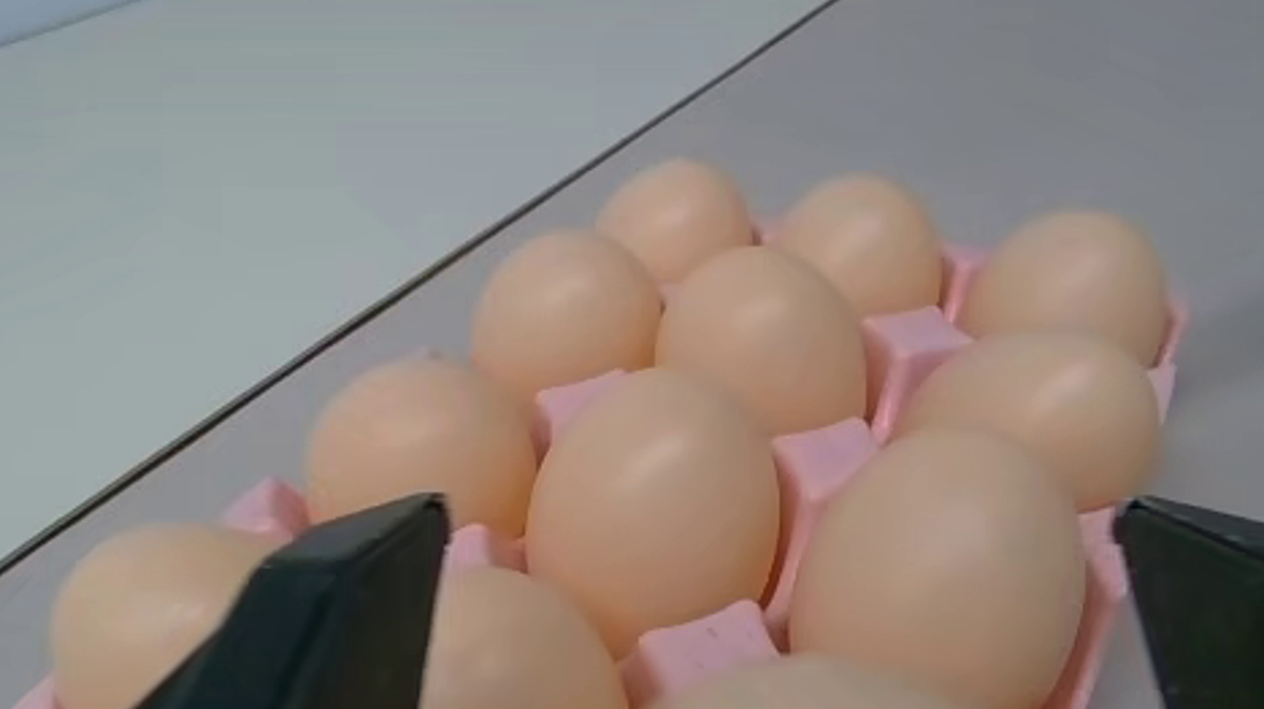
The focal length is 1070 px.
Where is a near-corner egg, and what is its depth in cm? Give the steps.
Location: (756, 323)
Edges: (682, 283), (864, 395)
Size in the image = sqrt((864 - 682)^2 + (395 - 283)^2) = 214 px
Actual size: about 3.8 cm
Depth = focal length * actual size / size in the image = 1070 * 3.8 / 214 = 19.0 cm
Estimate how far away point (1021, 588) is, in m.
0.14
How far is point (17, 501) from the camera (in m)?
0.24
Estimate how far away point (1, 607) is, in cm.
20.9
